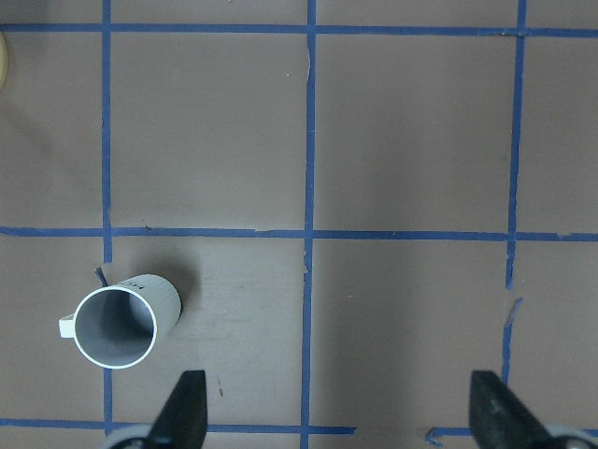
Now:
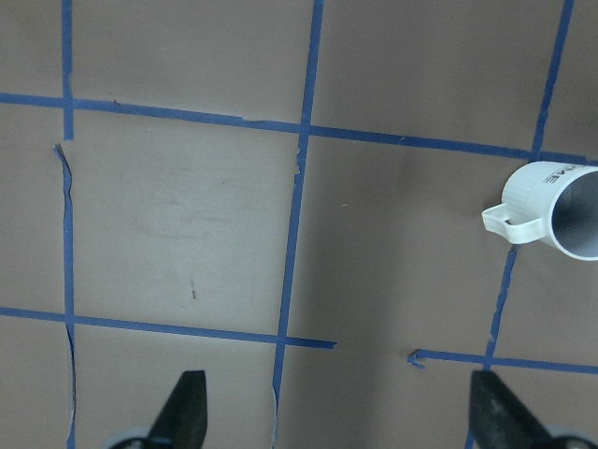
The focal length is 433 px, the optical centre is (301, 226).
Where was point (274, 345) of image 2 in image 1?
[298, 435]
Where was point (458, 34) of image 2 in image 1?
[428, 145]
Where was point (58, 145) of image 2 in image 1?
[99, 268]
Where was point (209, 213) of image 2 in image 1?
[231, 315]
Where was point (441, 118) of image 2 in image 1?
[424, 214]
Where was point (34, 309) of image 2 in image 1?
[75, 418]
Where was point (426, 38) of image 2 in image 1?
[402, 151]
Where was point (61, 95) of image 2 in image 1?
[101, 226]
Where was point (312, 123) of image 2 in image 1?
[314, 228]
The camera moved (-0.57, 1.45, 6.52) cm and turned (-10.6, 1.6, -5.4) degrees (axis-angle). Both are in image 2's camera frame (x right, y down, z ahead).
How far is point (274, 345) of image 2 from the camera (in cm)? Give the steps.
In image 1: (298, 435)
Lens distortion: small
Corrected for the turn = (298, 435) rotated by (10.6, -1.6, 5.4) degrees = (272, 342)
Parallax in y = 342 − 345 = -3 px, too small to triangulate
Depth by eye ≈ 50.2 cm
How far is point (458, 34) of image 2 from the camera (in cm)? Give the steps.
In image 1: (428, 145)
Lens distortion: small
Corrected for the turn = (428, 145) rotated by (10.6, -1.6, 5.4) degrees = (432, 72)
Parallax in y = 72 − 34 = 38 px
Pixels from centre = 72 − 226 = -154 px
Depth = (focal length × move down − pixels from centre × move ahead) / parallax = (433 × 1.45 − (-154) × 6.52) / 38 = (627.85 − (-1004.08)) / 38 = 1631.93 / 38 = 42.9 cm
